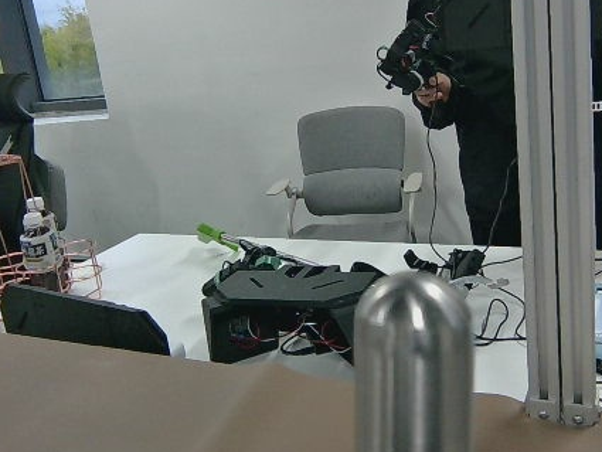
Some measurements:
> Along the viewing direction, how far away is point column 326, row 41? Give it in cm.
The distance between the lens and point column 326, row 41 is 265.5 cm.
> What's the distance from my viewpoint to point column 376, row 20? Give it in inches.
Point column 376, row 20 has a depth from the camera of 99.8 in.
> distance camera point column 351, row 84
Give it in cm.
Point column 351, row 84 is at a depth of 267.3 cm.
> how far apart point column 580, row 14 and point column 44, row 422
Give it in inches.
The 3D distance between point column 580, row 14 and point column 44, row 422 comes to 28.3 in.
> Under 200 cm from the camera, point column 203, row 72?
no
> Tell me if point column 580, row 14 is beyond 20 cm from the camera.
yes
